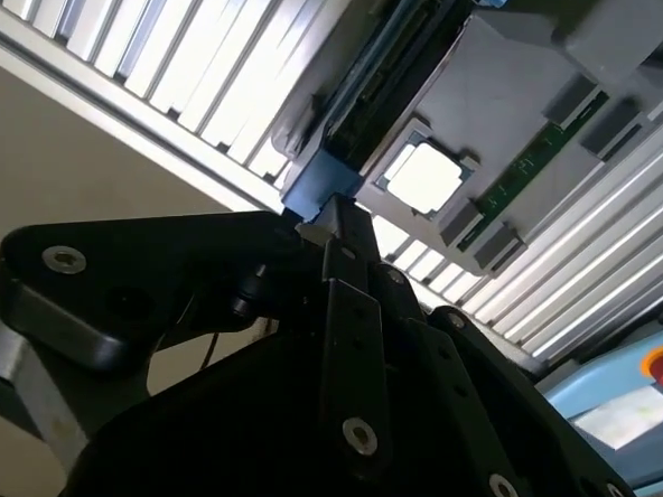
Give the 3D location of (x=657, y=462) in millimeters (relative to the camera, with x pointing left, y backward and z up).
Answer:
(-326, -447, -214)

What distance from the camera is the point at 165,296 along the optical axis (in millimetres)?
79

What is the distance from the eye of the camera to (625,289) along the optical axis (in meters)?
0.38

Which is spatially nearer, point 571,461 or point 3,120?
point 571,461

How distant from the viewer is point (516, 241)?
32.7cm

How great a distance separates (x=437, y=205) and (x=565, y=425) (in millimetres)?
241

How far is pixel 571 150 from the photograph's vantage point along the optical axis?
310mm

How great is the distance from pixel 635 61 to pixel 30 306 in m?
0.19

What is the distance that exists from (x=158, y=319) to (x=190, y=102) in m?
0.27

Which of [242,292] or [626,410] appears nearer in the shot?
[242,292]

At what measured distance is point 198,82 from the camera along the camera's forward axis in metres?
0.30

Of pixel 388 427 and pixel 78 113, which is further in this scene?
pixel 78 113

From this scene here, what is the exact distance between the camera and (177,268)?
0.285ft

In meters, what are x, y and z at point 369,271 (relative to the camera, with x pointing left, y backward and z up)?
(-0.010, -0.121, -0.006)

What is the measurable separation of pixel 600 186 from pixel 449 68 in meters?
0.15

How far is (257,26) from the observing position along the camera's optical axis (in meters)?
0.28

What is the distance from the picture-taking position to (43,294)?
67 millimetres

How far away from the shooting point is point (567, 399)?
0.39 m

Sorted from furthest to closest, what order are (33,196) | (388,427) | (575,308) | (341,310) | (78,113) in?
(575,308), (33,196), (78,113), (341,310), (388,427)

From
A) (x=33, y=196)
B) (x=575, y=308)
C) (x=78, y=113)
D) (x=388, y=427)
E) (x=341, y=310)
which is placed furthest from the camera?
(x=575, y=308)

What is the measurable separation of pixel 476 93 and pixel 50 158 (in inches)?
12.40

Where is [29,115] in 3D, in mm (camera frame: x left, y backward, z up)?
(220, -316, 97)

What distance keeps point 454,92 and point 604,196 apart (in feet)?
0.49
